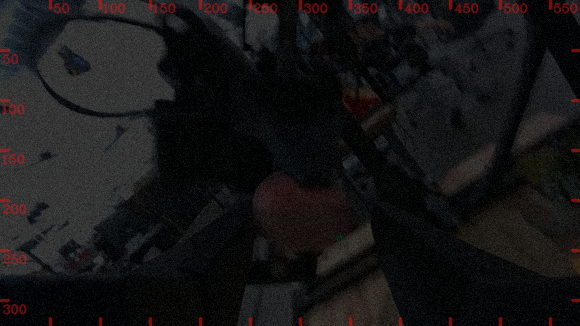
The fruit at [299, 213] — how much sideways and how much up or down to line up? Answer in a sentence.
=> I'd say 0.7 centimetres to the left and 0.2 centimetres up.
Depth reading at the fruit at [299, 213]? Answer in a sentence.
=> The fruit at [299, 213] sits about 10.8 centimetres away.
